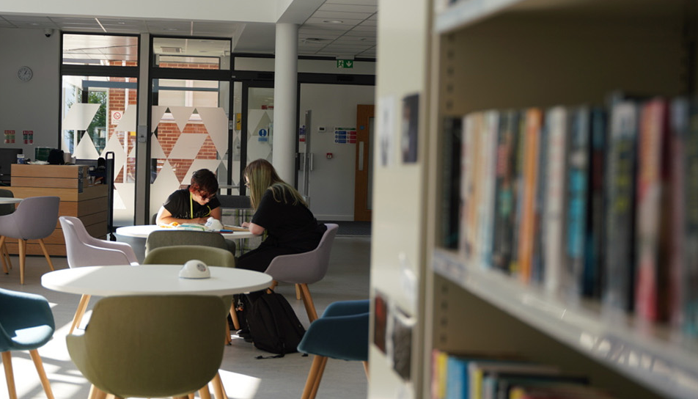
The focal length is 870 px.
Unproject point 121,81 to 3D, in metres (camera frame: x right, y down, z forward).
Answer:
(-3.60, -1.87, 13.70)

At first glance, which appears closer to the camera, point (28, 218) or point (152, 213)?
point (28, 218)

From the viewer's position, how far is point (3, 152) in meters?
10.7

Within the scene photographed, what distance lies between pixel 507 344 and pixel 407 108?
523 millimetres

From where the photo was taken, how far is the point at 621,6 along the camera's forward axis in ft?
4.88

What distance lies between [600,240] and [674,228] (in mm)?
167

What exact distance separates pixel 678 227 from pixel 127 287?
2.96m

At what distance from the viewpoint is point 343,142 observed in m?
16.3

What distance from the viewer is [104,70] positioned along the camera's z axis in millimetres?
13684

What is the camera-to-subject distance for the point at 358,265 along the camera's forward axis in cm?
1057

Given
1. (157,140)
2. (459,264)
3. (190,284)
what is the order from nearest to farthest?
(459,264) → (190,284) → (157,140)

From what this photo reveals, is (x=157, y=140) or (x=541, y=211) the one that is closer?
(x=541, y=211)

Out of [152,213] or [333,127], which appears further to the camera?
[333,127]

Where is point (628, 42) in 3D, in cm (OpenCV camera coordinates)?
(54, -30, 172)

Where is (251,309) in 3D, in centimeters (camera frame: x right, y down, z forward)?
(-68, 76, 597)

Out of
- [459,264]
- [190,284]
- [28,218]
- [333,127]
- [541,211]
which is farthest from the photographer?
[333,127]

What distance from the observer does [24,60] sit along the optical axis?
13342 millimetres

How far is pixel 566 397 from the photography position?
133 cm

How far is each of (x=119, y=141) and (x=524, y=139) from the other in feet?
42.9

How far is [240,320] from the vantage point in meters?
6.36

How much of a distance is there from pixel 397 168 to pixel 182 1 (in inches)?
354

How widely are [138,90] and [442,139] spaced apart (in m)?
12.6

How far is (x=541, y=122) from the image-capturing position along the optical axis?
1221 mm
